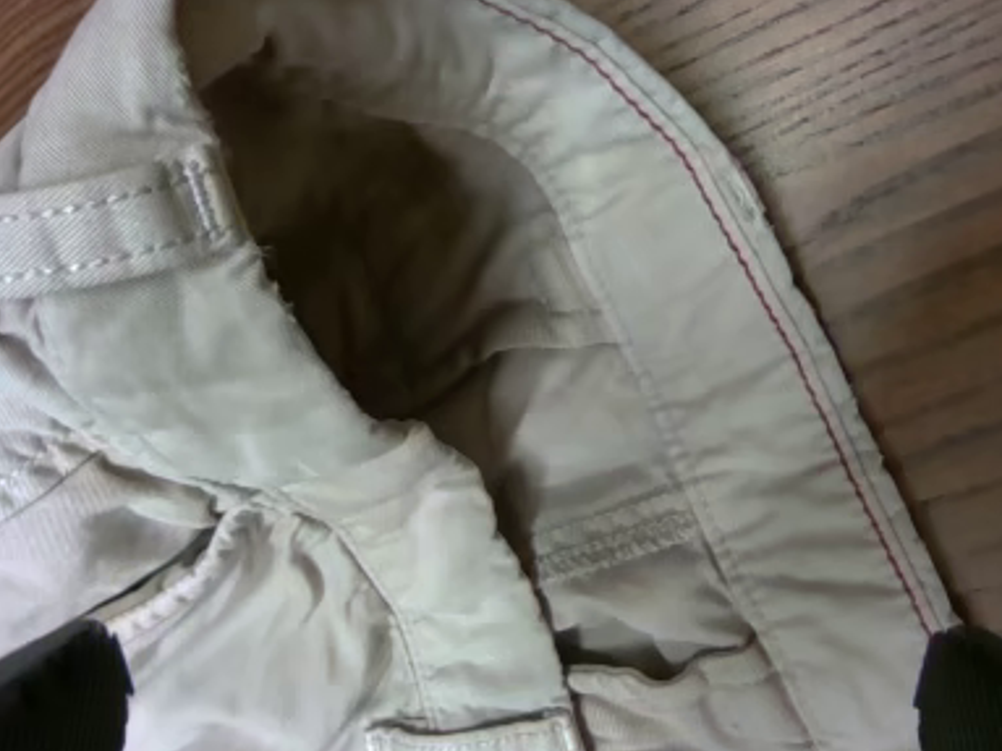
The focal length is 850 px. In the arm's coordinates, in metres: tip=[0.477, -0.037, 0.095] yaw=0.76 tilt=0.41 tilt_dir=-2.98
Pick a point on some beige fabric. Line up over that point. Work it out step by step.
Beige fabric: pixel (346, 244)
Spot straight below the gripper: (666, 448)
Error right in the picture: about -0.070 m
Error up in the picture: about 0.040 m
Picture right, in the arm's axes = (cos(yaw), sin(yaw)) = (cos(0.76), sin(0.76)) = (0.725, 0.689)
Picture up, in the arm's axes = (-sin(yaw), cos(yaw)) = (-0.689, 0.725)
Move = error right * picture right + error up * picture up = -0.070 * (0.725, 0.689) + 0.040 * (-0.689, 0.725) = (-0.078, -0.019) m
Goal = tip + move = (0.477, -0.037) + (-0.078, -0.019) = (0.399, -0.056) m
Length of the move = sqrt((-0.078)^2 + (-0.019)^2) = 0.080 m
Lined up already (within 0.02 m)? 0.080 >= 0.02, so no
